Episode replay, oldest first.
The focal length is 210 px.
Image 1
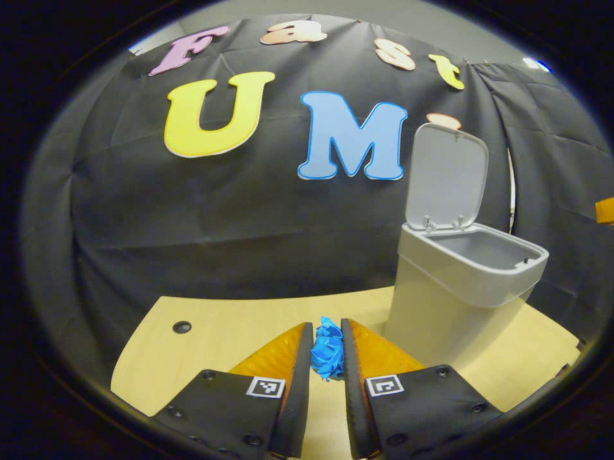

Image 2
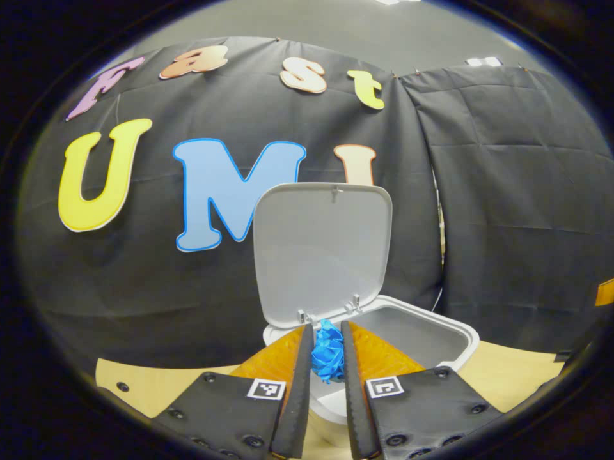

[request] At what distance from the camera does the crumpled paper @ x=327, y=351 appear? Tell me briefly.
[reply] 4.1 inches from the camera.
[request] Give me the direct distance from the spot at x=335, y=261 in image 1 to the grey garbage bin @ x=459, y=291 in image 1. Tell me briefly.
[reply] Close to 19.8 inches.
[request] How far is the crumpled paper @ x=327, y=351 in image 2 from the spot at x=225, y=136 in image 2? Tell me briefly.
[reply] 24.1 inches or so.
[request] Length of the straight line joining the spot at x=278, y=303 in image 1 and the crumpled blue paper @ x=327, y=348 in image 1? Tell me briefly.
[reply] Straight line: 19.4 inches.
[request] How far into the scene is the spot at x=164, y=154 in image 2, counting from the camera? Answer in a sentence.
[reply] It's 16.5 inches away.
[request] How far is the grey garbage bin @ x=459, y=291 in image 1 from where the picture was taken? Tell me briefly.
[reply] Close to 7.2 inches.
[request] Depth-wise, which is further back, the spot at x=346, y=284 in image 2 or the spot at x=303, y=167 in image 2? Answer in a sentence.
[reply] The spot at x=303, y=167 in image 2 lies farther out.
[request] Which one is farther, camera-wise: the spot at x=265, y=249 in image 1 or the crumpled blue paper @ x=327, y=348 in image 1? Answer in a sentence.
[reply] I think the spot at x=265, y=249 in image 1.
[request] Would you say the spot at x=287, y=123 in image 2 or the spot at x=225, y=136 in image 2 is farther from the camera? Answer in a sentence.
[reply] I'd go with the spot at x=287, y=123 in image 2.
